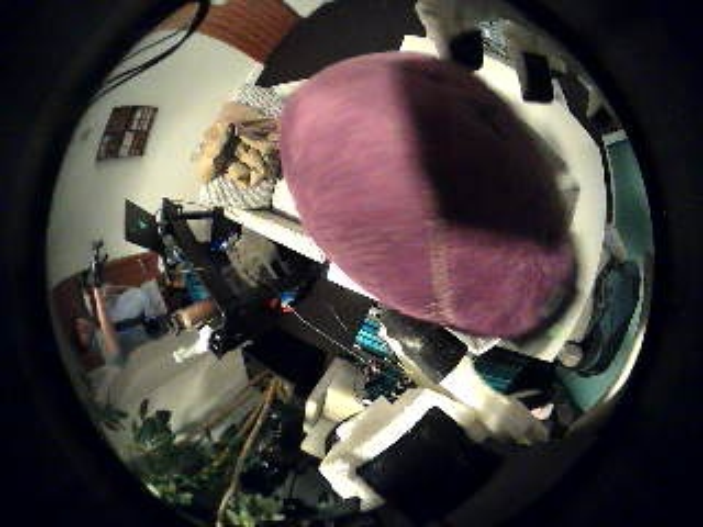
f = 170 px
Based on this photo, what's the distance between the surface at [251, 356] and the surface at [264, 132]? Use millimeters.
approx. 1521 mm
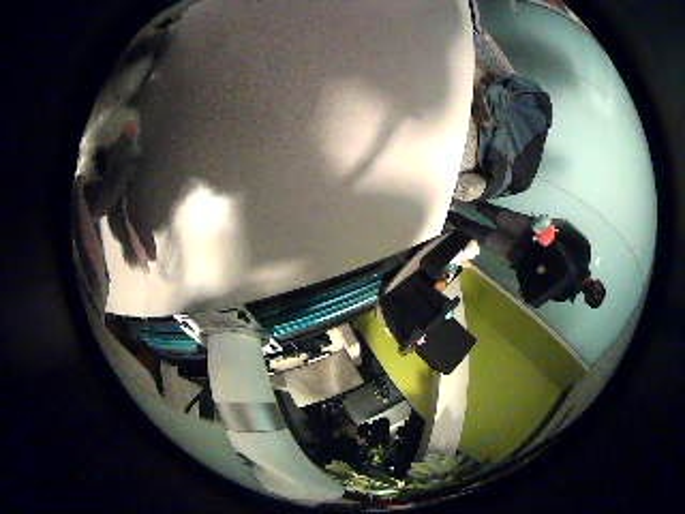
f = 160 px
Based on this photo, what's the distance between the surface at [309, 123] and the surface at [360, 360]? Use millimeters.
approx. 1674 mm
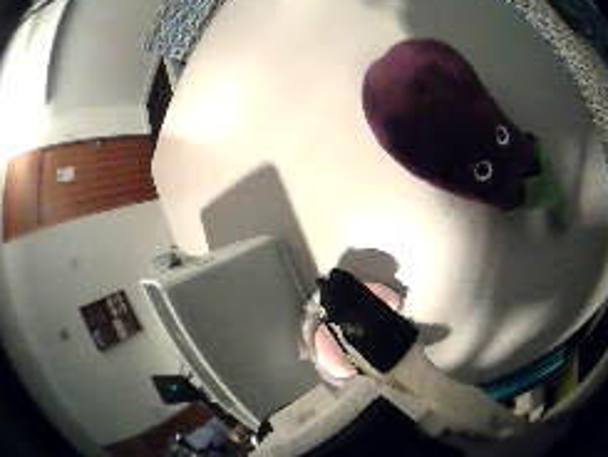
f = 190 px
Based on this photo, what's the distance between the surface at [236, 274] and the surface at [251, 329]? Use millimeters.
approx. 62 mm
